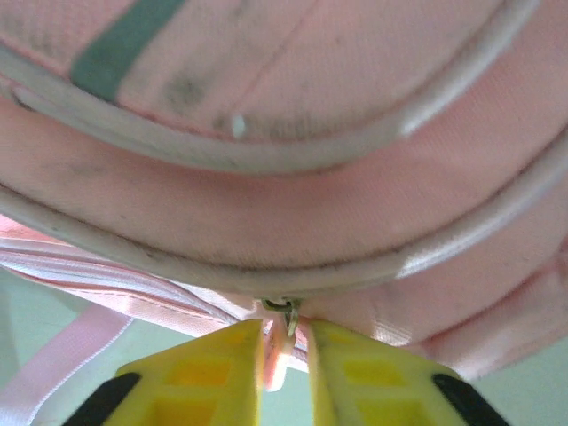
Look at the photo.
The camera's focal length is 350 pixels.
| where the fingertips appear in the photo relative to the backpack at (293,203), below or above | below |
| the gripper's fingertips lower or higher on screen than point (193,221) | lower |
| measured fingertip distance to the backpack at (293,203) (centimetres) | 4.0 |
